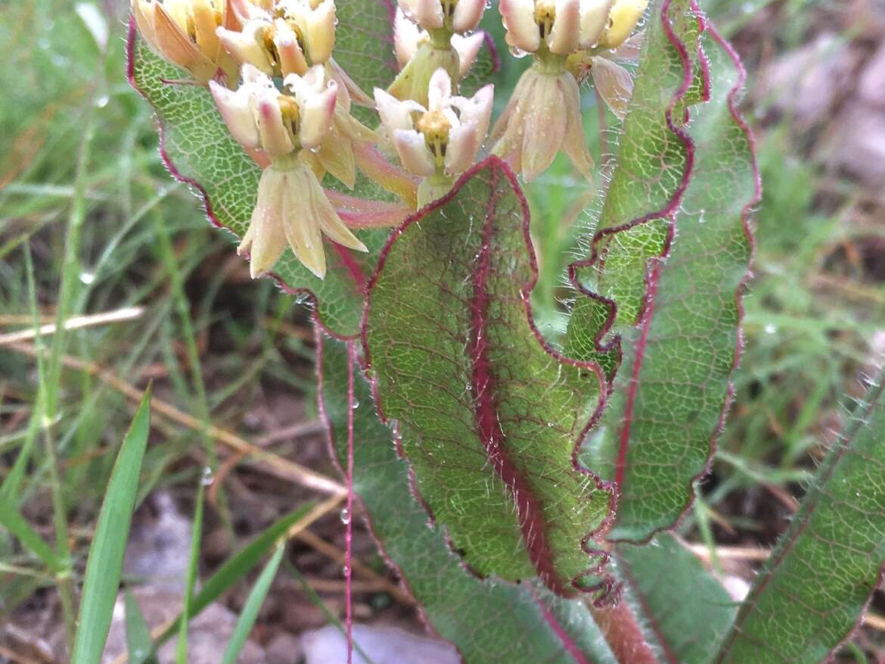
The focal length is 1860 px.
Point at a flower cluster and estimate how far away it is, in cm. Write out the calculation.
Position in the image: (415, 109)
Edges: (169, 63), (620, 67)
Apparent size = √((620 − 169)² + (67 − 63)²) = 451 px
Real size ≈ 7.5 cm
Distance from the camera = focal length × real size / apparent size = 1860 × 7.5 / 451 = 30.9 cm
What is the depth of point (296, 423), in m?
0.525
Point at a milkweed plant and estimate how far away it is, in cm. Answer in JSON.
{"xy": [585, 408], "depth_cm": 32.3}
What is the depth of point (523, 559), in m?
0.334
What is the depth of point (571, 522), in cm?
32.3
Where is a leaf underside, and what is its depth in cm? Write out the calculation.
Position in the image: (687, 323)
Edges: (640, 537), (733, 53)
Apparent size = √((733 − 640)² + (537 − 53)²) = 493 px
Real size ≈ 9.2 cm
Distance from the camera = focal length × real size / apparent size = 1860 × 9.2 / 493 = 34.7 cm
